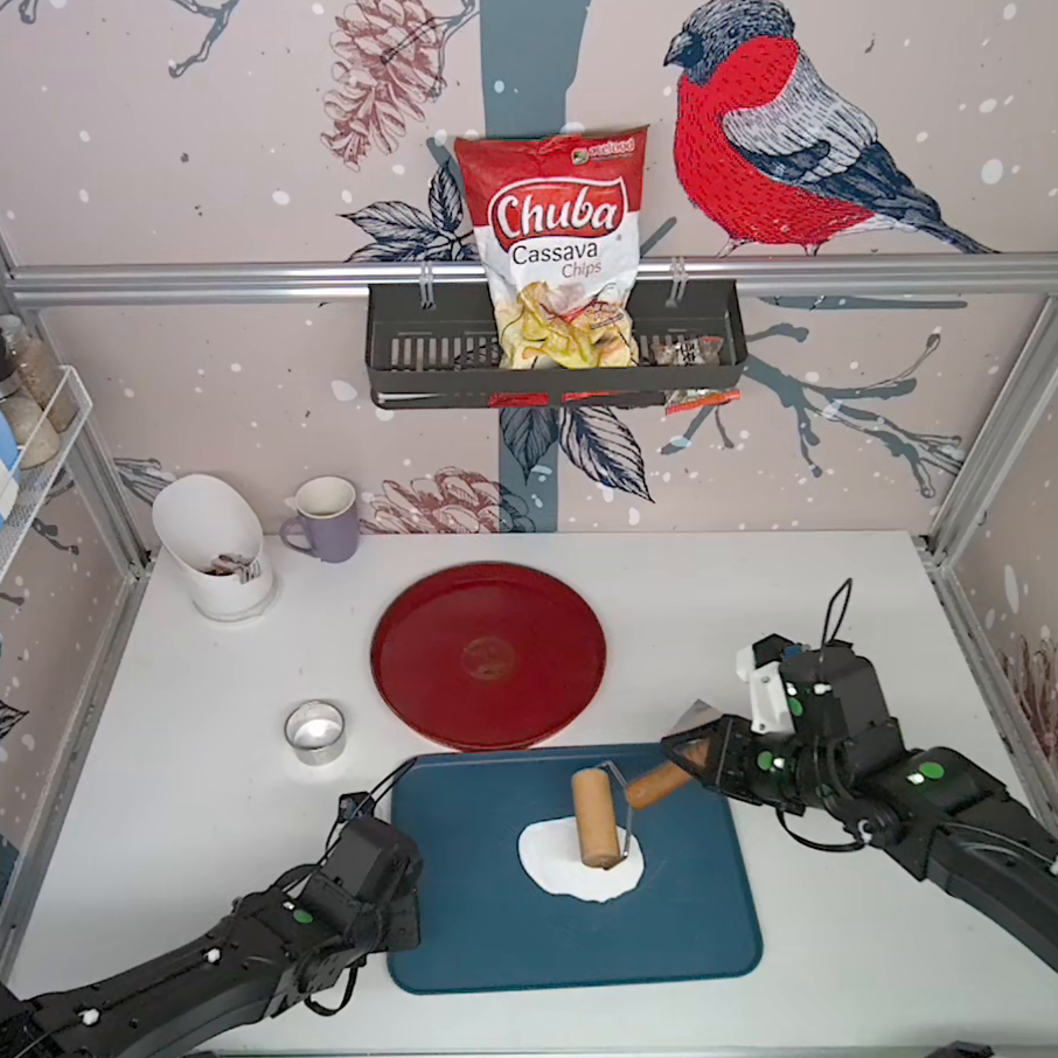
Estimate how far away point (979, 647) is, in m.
1.177
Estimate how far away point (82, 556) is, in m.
1.159
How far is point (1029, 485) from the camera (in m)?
1.089
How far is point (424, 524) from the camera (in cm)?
126.5
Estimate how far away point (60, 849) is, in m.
0.951
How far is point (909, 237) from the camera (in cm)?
95.5
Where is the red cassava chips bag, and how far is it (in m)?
(557, 214), 0.812 m
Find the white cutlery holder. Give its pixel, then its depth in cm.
(211, 531), 111.0 cm
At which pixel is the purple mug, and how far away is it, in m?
(321, 520), 1.162 m
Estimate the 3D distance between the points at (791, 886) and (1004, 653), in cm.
50.9
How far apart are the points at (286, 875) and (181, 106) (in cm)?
73.8
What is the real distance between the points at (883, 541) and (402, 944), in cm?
89.4
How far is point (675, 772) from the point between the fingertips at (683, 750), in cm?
3.3
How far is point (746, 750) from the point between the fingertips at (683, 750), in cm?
10.5
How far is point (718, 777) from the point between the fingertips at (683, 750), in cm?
11.3
